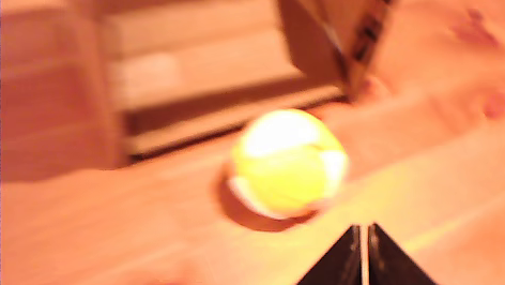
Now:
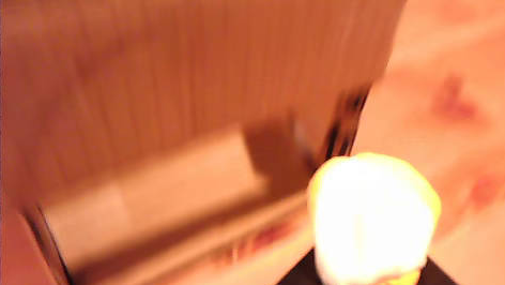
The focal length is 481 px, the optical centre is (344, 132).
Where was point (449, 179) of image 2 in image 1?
[464, 93]
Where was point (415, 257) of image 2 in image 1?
moved
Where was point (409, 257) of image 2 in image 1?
moved
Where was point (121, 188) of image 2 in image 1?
[171, 54]
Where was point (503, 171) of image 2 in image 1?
out of view
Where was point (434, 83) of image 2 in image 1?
[457, 13]
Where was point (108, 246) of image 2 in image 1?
[157, 102]
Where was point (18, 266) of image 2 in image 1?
[77, 114]
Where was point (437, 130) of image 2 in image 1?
[456, 52]
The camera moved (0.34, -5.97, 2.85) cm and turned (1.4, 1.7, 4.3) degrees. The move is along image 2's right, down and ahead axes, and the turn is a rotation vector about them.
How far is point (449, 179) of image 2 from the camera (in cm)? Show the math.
In image 1: (464, 93)
Lens distortion: small
Without the rotation = (464, 93) rotated by (-1.4, -1.7, -4.3) degrees = (446, 97)
Disparity in y = 97 − 179 = -82 px
Pixels from centre = 97 − 132 = -35 px
Depth = (focal length × move down − pixels from centre × move ahead) ÷ disparity = (481 × (-5.97) − (-35) × 2.85) ÷ (-82) = (-2871.57 − (-99.75)) ÷ (-82) = -2771.82 ÷ (-82) = 33.8 cm
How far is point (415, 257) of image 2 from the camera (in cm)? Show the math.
In image 1: it moved, so can't triangulate
Depth by eye ≈ 9.1 cm
